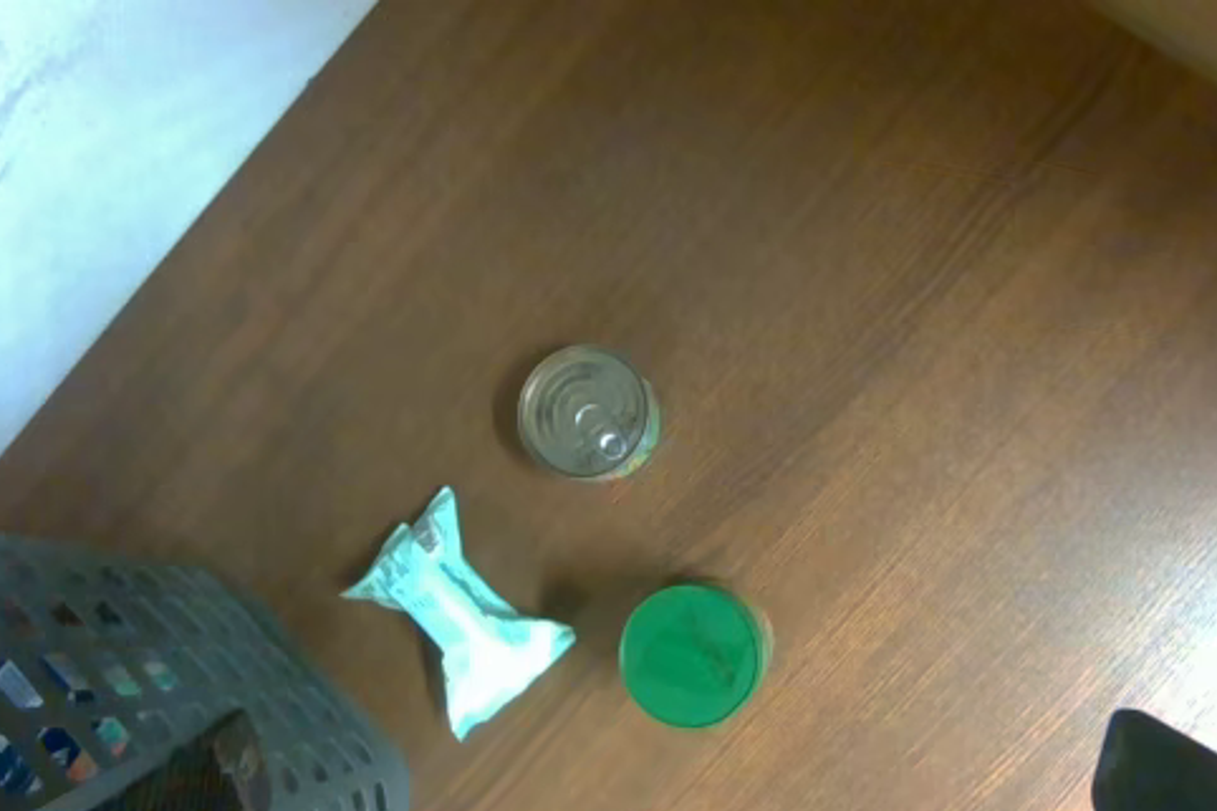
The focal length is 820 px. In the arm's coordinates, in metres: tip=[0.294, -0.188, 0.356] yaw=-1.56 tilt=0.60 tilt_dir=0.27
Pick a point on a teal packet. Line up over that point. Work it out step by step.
Teal packet: pixel (503, 645)
Where the gripper would land: (801, 612)
Offset right in the picture ~ -0.158 m
Offset up in the picture ~ -0.018 m
Picture right, in the arm's axes = (cos(yaw), sin(yaw)) = (cos(-1.56), sin(-1.56)) = (0.011, -1.000)
Picture up, in the arm's axes = (-sin(yaw), cos(yaw)) = (1.000, 0.011)
Move = offset right * picture right + offset up * picture up = -0.158 * (0.011, -1.000) + (-0.018) * (1.000, 0.011) = (-0.020, 0.158) m
Target = tip + move = (0.294, -0.188) + (-0.020, 0.158) = (0.274, -0.030) m
Distance to move = sqrt((-0.020)**2 + 0.158**2) = 0.159 m
Lined up before moving (within 0.02 m)? 0.159 >= 0.02, so no
